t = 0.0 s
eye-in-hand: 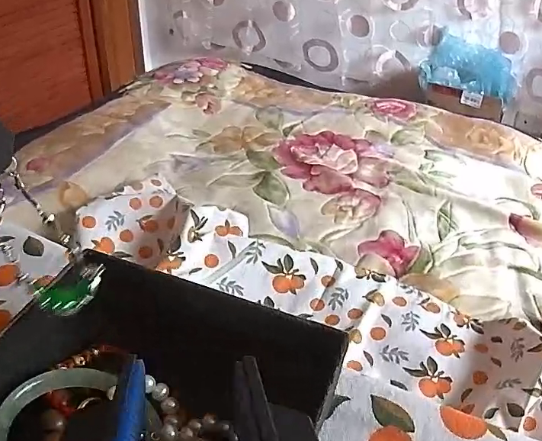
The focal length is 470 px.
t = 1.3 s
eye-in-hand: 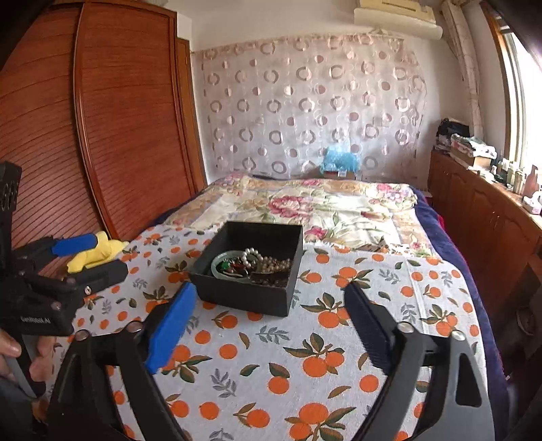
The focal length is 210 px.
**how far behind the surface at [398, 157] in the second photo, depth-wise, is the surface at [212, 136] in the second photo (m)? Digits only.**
0.44

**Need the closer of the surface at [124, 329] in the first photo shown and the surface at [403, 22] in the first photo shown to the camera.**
surface at [124, 329] in the first photo shown

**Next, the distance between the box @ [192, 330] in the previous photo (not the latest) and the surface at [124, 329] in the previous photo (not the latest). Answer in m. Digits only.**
0.04

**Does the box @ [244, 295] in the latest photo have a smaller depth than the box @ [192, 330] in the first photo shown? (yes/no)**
no

